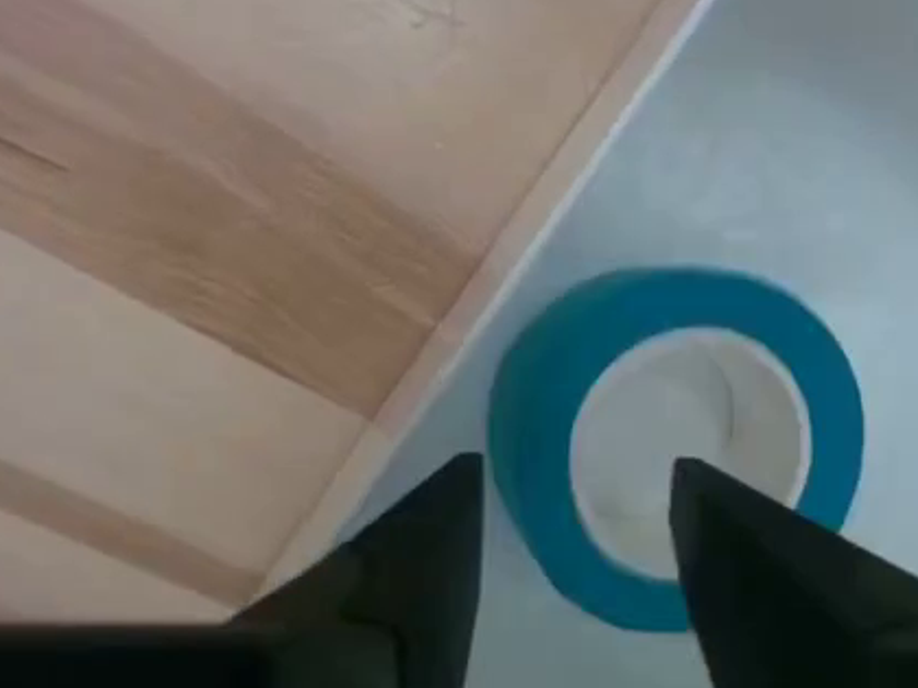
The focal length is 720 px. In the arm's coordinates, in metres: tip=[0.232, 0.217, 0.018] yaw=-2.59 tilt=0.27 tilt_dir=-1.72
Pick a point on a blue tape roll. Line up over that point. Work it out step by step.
Blue tape roll: at (630, 304)
Spot straight below the gripper: (571, 470)
Error right in the image ≈ 0.010 m
Error up in the image ≈ 0.026 m
Image right, in the arm's axes = (cos(yaw), sin(yaw)) = (cos(-2.59), sin(-2.59)) = (-0.852, -0.524)
Image up, in the arm's axes = (-sin(yaw), cos(yaw)) = (0.524, -0.852)
Move = error right · image right + error up · image up = 0.010 · (-0.852, -0.524) + 0.026 · (0.524, -0.852) = (0.005, -0.027) m
Goal = tip + move = (0.232, 0.217) + (0.005, -0.027) = (0.237, 0.190) m
Length of the move = √(0.005² + (-0.027)²) = 0.027 m
Lined up already (within 0.02 m)? 0.027 ≥ 0.02, so no
